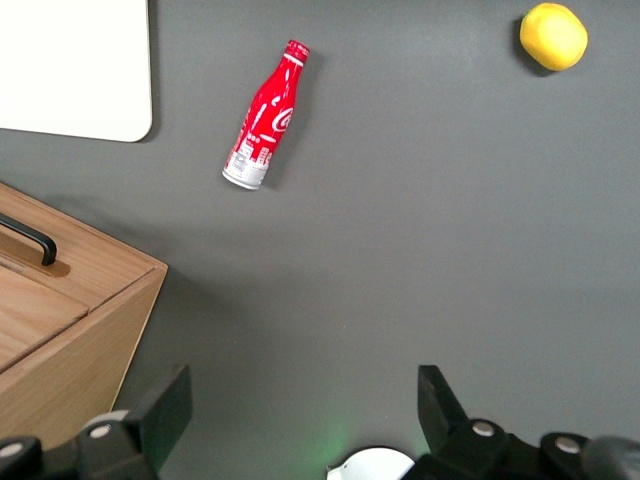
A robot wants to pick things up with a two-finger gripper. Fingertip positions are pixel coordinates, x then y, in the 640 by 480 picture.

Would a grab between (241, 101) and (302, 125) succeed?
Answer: Yes

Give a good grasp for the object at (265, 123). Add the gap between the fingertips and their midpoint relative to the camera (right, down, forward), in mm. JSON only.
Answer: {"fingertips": [[246, 104], [295, 130]], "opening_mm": 71, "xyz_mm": [-69, -158, 495]}

